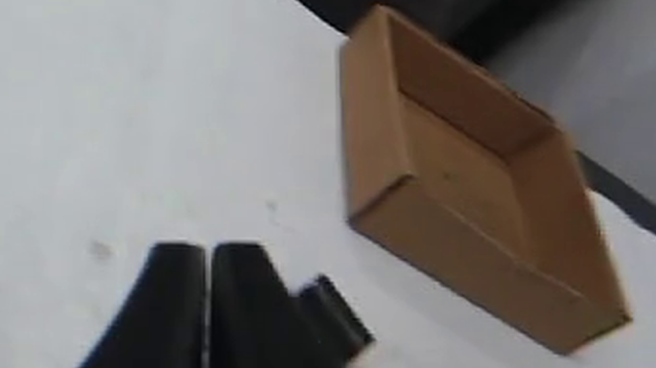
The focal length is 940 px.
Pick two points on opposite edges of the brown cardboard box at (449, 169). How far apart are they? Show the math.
Real size ~ 16.6 cm
Opposite edges: (342, 99), (616, 277)
Size in the image = sqrt((616 - 342)**2 + (277 - 99)**2) = 327 px
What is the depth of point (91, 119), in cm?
37.9
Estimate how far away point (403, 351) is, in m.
0.40
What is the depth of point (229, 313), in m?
0.10
